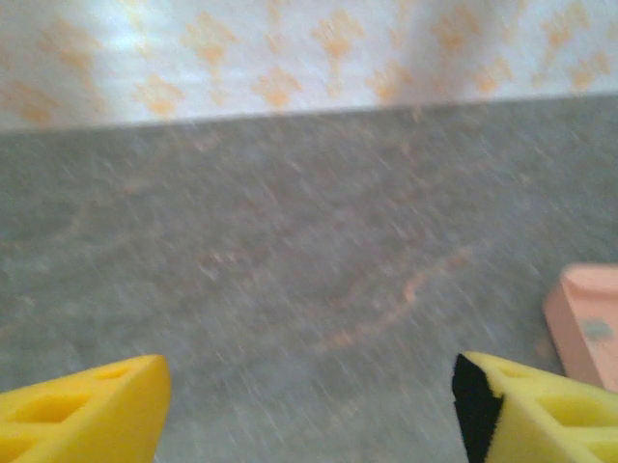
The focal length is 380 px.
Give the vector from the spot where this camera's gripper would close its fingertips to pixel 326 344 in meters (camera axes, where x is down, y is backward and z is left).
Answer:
(0.056, -0.211, -0.017)

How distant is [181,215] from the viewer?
382mm

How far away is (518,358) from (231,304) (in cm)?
23.8

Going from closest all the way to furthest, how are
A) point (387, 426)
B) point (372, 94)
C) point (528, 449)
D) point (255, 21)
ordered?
point (528, 449) → point (387, 426) → point (255, 21) → point (372, 94)

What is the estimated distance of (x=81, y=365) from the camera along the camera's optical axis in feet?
0.946

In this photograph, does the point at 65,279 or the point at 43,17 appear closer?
the point at 65,279

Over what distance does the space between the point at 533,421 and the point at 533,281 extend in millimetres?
336

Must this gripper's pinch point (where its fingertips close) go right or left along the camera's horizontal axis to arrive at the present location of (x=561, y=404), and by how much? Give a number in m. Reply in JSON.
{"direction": "right", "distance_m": 0.046}

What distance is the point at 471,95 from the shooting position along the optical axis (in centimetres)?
51.9

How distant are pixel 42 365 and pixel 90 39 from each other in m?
0.319

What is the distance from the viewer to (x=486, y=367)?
0.256 ft

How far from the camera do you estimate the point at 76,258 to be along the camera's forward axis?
0.347 metres

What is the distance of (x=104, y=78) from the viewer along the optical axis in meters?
0.423

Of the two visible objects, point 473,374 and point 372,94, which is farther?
point 372,94

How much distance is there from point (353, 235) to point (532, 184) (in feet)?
0.733

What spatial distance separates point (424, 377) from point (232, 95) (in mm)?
375

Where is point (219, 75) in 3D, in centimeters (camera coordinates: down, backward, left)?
(-18.3, -44.2, 9.9)

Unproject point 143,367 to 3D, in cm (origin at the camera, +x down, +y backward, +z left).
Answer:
(3.0, -8.3, 3.5)

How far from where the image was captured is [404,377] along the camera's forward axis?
0.290 meters

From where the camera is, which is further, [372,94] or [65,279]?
[372,94]

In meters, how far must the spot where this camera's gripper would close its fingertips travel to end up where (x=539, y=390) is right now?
0.049

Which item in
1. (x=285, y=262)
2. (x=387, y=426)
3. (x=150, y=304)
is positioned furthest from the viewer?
(x=285, y=262)

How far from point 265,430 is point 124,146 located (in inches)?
13.88

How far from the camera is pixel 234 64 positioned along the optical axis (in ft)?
1.424

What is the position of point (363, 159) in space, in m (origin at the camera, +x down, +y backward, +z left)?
(-0.085, -0.442, -0.069)

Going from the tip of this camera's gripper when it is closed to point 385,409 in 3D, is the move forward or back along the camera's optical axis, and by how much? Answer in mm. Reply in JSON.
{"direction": "forward", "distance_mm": 182}

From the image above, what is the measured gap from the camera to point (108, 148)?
0.443 metres
